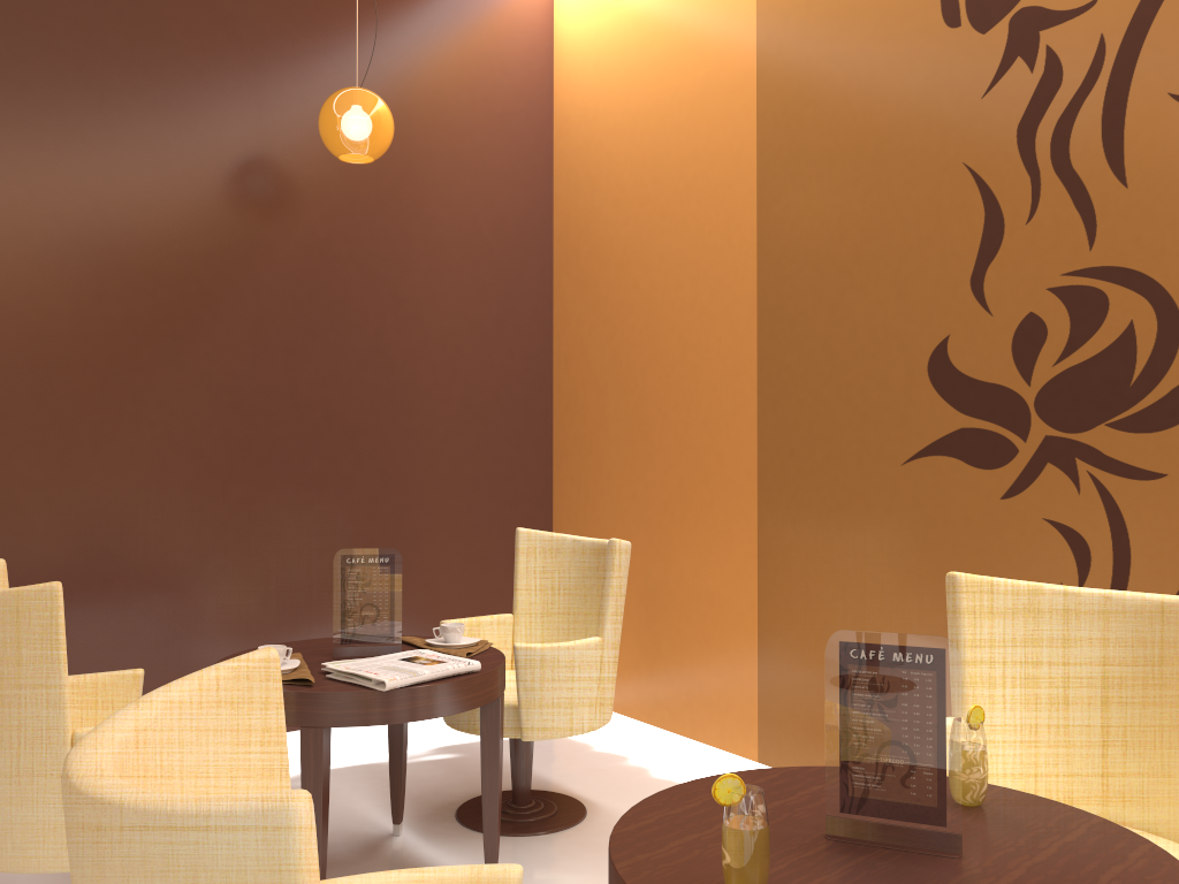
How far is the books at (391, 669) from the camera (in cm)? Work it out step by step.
Endpoints: (337, 679), (473, 659)
True size ≈ 39.3 cm
Size in the image = √((473 − 337)² + (679 − 659)²) = 137 px
Focal length ≈ 1020 px
Distance = focal length × true size ÷ size in the image = 1020 × 39.3 ÷ 137 = 292.6 cm
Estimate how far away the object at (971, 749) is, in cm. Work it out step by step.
Endpoints: (971, 706), (971, 806)
True size ≈ 17.8 cm
Size in the image = 806 − 706 = 100 px
Distance = focal length × true size ÷ size in the image = 1020 × 17.8 ÷ 100 = 181.6 cm
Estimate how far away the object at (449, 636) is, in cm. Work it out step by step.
Endpoints: (425, 640), (477, 642)
True size ≈ 17.0 cm
Size in the image = √((477 − 425)² + (642 − 640)²) = 52 px
Distance = focal length × true size ÷ size in the image = 1020 × 17.0 ÷ 52 = 333.5 cm
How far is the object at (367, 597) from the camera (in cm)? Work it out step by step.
Endpoints: (367, 548), (367, 656)
True size ≈ 33.5 cm
Size in the image = 656 − 548 = 108 px
Distance = focal length × true size ÷ size in the image = 1020 × 33.5 ÷ 108 = 316.4 cm
